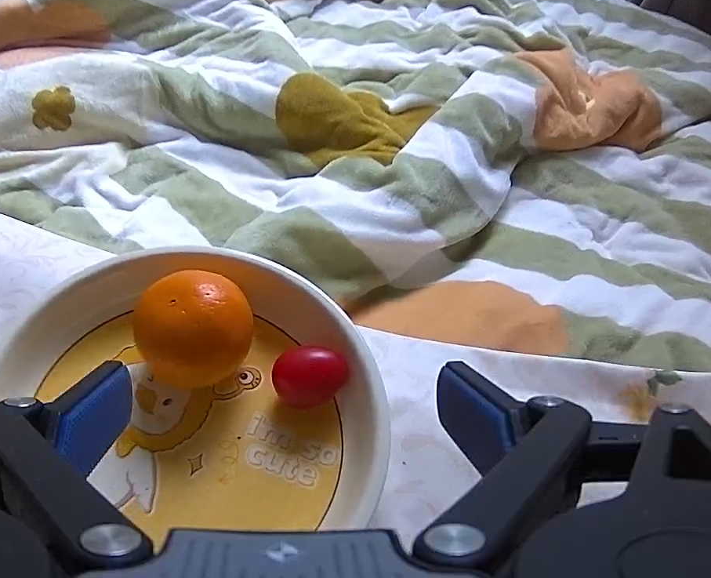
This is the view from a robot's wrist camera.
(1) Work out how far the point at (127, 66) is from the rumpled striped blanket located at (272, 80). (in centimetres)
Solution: About 19.6 centimetres
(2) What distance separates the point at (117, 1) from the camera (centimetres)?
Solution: About 74.1 centimetres
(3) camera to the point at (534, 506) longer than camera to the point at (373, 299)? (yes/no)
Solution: No
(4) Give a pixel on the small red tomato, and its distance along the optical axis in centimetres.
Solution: (309, 376), 26.9 centimetres
